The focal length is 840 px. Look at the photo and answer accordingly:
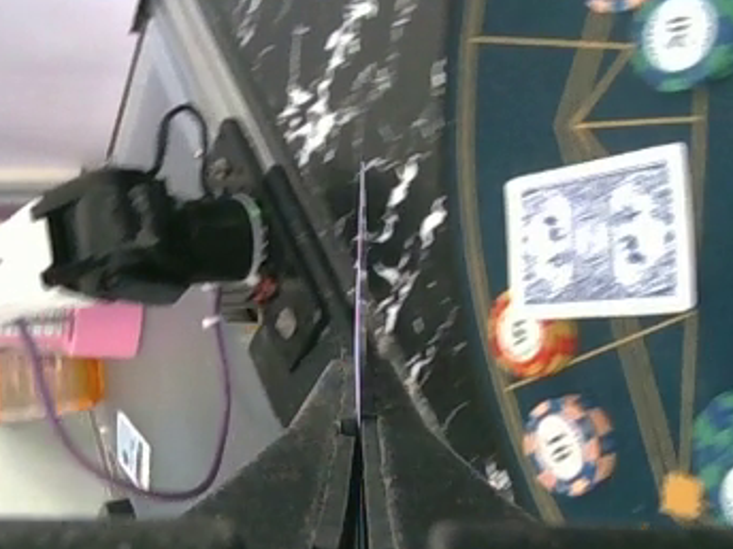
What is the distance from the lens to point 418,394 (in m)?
0.468

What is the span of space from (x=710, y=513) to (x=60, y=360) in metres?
0.801

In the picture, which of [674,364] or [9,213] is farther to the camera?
[9,213]

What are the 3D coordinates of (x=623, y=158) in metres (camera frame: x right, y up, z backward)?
(0.103, 0.046, -0.333)

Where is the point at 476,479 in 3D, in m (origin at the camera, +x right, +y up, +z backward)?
(0.012, -0.022, -0.091)

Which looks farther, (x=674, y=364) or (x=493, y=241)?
(x=493, y=241)

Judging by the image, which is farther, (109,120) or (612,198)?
(109,120)

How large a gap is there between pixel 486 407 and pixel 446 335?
0.046 m

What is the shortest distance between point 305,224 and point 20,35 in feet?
1.249

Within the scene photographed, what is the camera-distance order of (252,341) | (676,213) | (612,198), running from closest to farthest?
1. (676,213)
2. (612,198)
3. (252,341)

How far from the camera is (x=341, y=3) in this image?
50.7 centimetres

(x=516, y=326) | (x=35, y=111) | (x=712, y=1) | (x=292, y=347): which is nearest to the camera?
(x=712, y=1)

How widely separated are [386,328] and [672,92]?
22.8cm

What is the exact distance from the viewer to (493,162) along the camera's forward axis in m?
0.397

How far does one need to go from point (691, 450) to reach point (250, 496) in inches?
10.61

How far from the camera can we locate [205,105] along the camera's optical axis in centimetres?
69.0

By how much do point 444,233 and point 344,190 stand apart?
103 mm

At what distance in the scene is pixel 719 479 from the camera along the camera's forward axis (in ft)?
0.920

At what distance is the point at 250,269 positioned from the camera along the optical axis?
588mm

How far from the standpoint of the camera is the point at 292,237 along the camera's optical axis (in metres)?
0.572

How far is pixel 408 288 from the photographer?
0.469 meters

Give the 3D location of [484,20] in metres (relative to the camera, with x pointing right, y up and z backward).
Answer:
(0.056, 0.121, -0.396)

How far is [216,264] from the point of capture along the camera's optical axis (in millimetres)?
570
